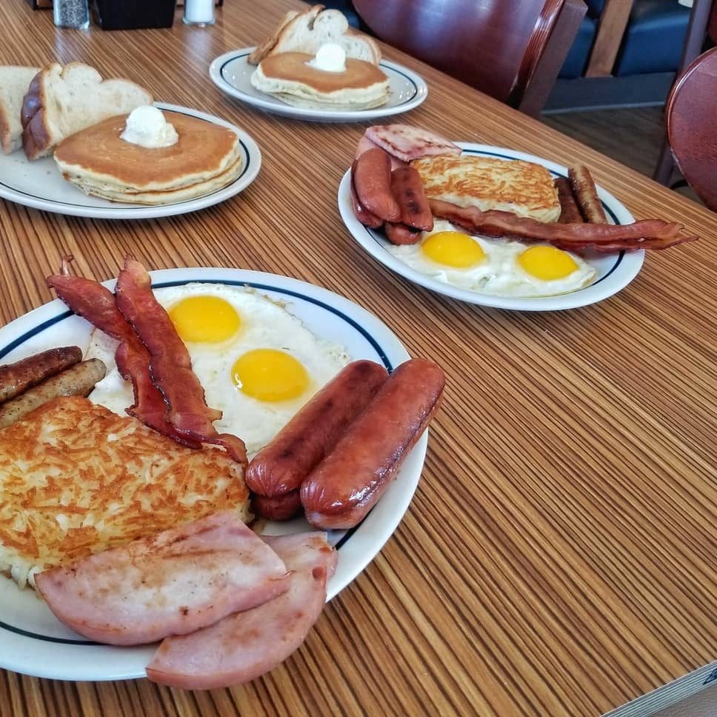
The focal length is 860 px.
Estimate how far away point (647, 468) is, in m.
0.472
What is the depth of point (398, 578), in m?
0.408
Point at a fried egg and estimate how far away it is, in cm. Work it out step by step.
Position in the image: (235, 358)
Opposite edges: (92, 338), (343, 367)
Size in pixels = √((343 − 92)² + (367 − 338)²) = 253 px
Physical size ≈ 14.4 cm
Depth = focal length × physical size / size in pixels = 860 × 14.4 / 253 = 48.9 cm
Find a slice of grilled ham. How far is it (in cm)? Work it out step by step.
Position in the image: (165, 583)
Opposite edges: (49, 606), (280, 558)
Size in pixels = √((280 − 49)² + (606 − 558)²) = 236 px
Physical size ≈ 9.7 cm
Depth = focal length × physical size / size in pixels = 860 × 9.7 / 236 = 35.3 cm
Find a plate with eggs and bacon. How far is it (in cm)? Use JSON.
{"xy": [154, 476], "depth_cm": 41.0}
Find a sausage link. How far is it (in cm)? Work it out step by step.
Position in the image: (373, 447)
Opposite edges: (314, 525), (435, 364)
Size in pixels = √((435 − 314)² + (525 − 364)²) = 201 px
Physical size ≈ 9.4 cm
Depth = focal length × physical size / size in pixels = 860 × 9.4 / 201 = 40.2 cm
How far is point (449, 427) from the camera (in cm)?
49.4
